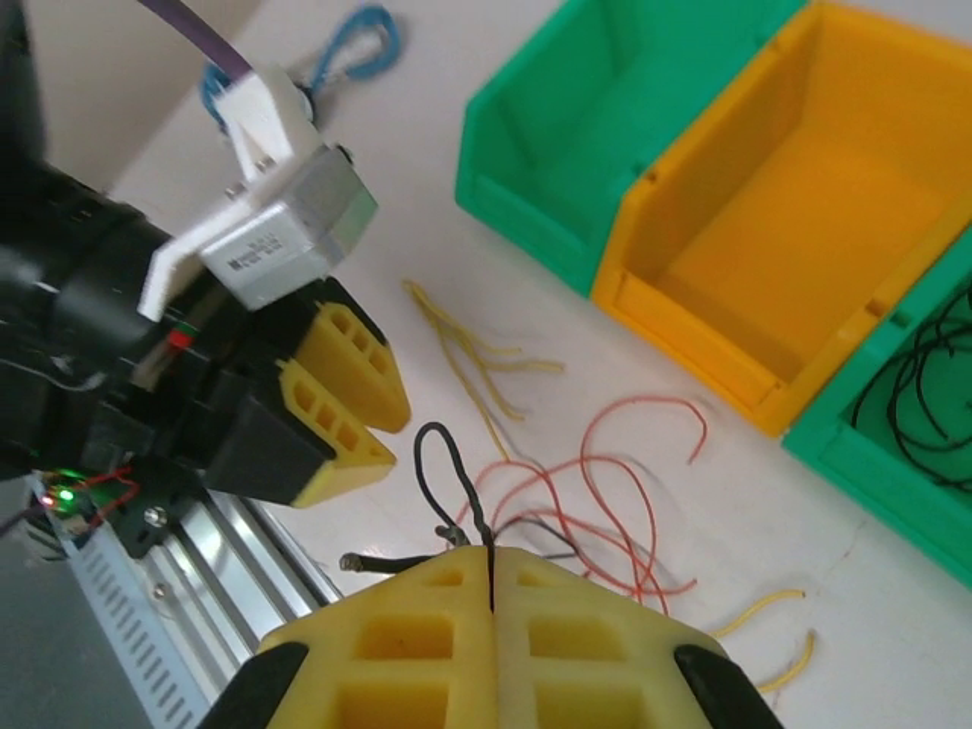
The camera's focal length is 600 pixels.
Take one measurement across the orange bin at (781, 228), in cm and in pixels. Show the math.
Real span: about 12.3 cm
Edge pixels: (709, 109), (909, 289)
Span in the image = sqrt((909 - 709)^2 + (289 - 109)^2) = 269 px
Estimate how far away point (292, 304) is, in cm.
23.2
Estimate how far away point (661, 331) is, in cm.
30.6
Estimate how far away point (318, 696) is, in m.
0.056
